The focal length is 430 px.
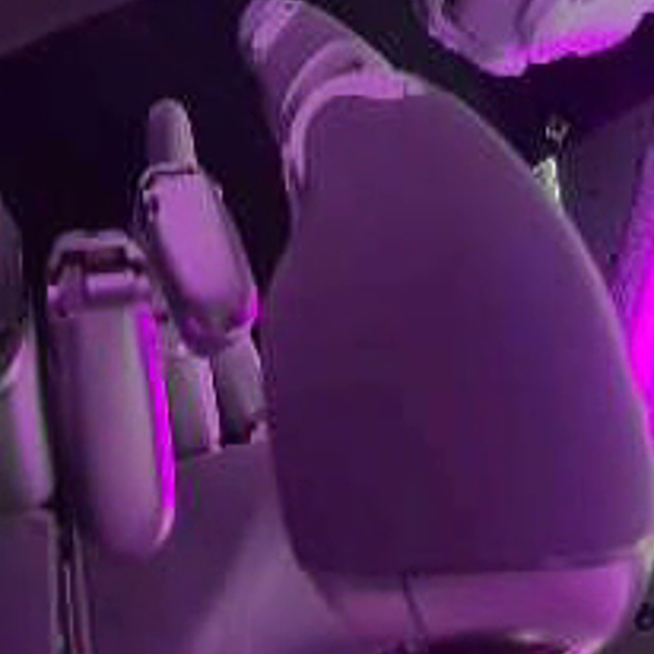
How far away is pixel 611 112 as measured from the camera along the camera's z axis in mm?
2045

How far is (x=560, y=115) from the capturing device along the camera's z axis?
7.340 feet

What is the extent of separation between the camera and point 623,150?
1.957m

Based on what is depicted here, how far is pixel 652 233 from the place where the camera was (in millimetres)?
462

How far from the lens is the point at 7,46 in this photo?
9.65 inches

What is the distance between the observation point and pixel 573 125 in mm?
2214

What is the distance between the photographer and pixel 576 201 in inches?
83.37
